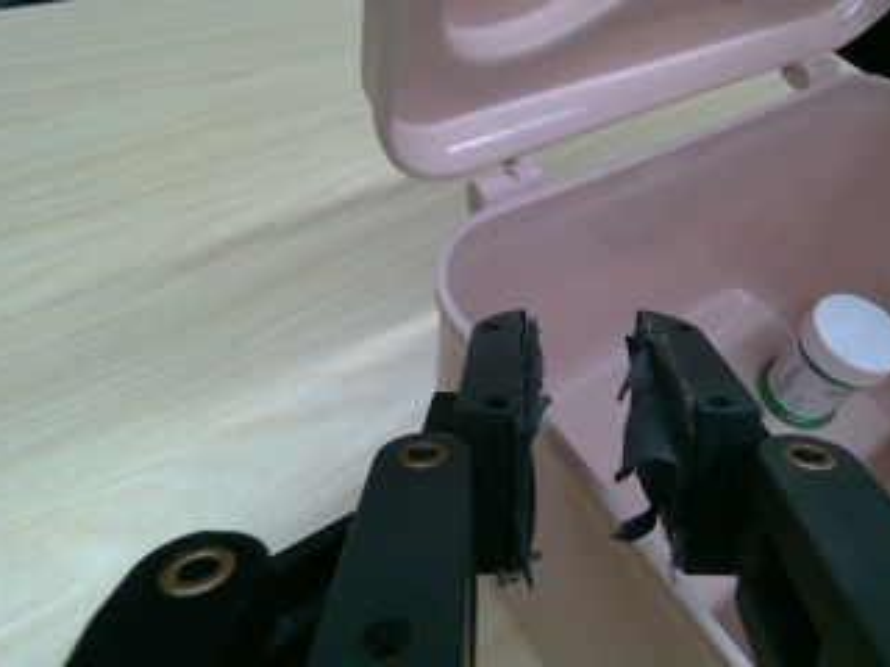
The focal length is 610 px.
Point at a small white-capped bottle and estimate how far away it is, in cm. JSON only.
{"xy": [849, 351], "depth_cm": 24.6}
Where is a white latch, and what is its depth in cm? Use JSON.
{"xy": [515, 176], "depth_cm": 15.9}
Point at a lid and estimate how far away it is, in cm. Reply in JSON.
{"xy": [496, 76], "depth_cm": 15.7}
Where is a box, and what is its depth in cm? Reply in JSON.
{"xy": [844, 193], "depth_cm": 26.9}
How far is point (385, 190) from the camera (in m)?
0.334
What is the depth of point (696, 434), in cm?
7.6
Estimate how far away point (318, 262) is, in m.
0.296
